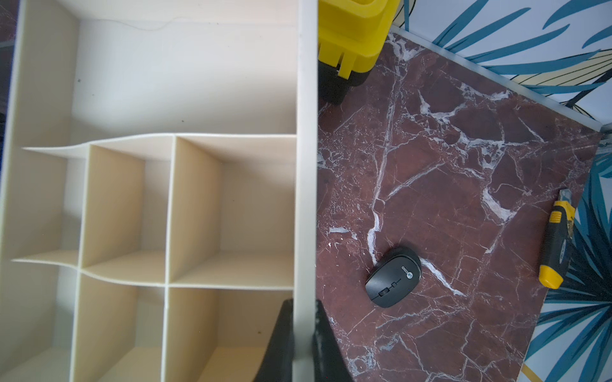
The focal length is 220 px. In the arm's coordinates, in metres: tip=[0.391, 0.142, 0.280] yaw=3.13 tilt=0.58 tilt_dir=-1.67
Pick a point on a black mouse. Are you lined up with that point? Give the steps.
Black mouse: at (394, 277)
Going straight down, the gripper lands at: (302, 310)
Gap right in the picture ~ 0.159 m
Gap up in the picture ~ -0.049 m (as if seen from straight overhead; perspective puts the point's pixel above the landing spot)
Picture right, in the arm's axes = (cos(yaw), sin(yaw)) = (cos(3.13), sin(3.13)) = (-1.000, 0.012)
Picture up, in the arm's axes = (-sin(yaw), cos(yaw)) = (-0.012, -1.000)
Move = gap right * picture right + gap up * picture up = 0.159 * (-1.000, 0.012) + (-0.049) * (-0.012, -1.000) = (-0.158, 0.051) m
Goal = tip + move = (0.391, 0.142) + (-0.158, 0.051) = (0.233, 0.193) m
Distance to move = sqrt((-0.158)**2 + 0.051**2) = 0.166 m
Lined up (within 0.02 m)? 0.166 >= 0.02, so no
